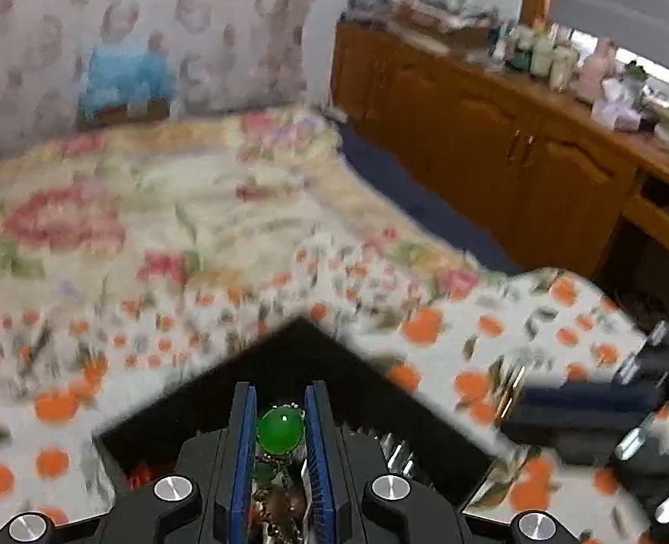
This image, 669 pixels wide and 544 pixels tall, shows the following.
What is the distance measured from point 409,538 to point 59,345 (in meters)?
0.618

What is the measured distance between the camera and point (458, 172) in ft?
5.423

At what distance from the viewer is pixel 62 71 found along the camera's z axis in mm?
1537

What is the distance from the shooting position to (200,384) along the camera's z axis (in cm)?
20.8

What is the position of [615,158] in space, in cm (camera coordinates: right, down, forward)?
(78.6, -31.1, 112.9)

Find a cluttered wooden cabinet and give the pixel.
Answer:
[514,138]

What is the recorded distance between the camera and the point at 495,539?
0.233 feet

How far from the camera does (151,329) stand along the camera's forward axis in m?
0.641

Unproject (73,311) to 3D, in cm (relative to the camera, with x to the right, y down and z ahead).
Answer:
(-37.1, 5.7, 60.4)

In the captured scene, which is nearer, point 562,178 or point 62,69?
point 562,178

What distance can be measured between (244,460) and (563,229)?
1438 millimetres

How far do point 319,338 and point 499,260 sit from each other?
2.633 ft

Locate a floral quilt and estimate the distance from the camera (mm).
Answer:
(97,215), 887 mm

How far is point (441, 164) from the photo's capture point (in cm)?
172.4

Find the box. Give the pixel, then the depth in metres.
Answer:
(304, 351), 0.250 metres

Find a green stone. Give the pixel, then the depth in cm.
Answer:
(280,431), 11.1 cm

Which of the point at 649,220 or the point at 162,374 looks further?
the point at 649,220

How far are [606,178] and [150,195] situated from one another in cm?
118.9

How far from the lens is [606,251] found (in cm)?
122.3

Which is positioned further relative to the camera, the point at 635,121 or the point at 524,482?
the point at 635,121

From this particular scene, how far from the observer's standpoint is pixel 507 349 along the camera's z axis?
13.16 inches
